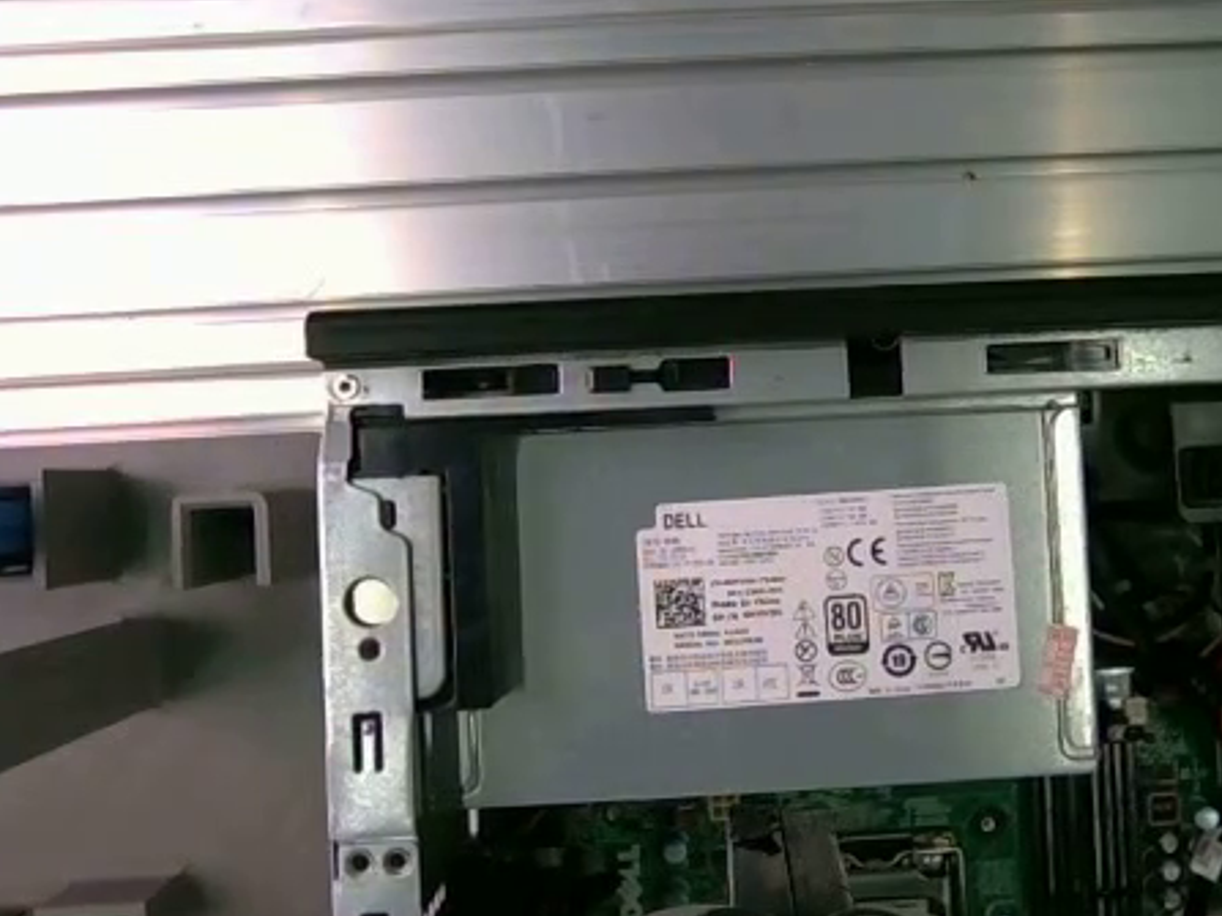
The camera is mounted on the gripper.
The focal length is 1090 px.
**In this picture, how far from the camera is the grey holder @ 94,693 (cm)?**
The depth is 32.7 cm.

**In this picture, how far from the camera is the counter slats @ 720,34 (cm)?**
The depth is 38.6 cm.

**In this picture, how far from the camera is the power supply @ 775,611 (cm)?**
The depth is 22.1 cm.

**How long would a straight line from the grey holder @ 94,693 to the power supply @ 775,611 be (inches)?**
I get 9.1 in.

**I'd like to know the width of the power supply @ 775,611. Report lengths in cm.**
Around 7.5 cm across.

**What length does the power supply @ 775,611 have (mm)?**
Probably 116 mm.

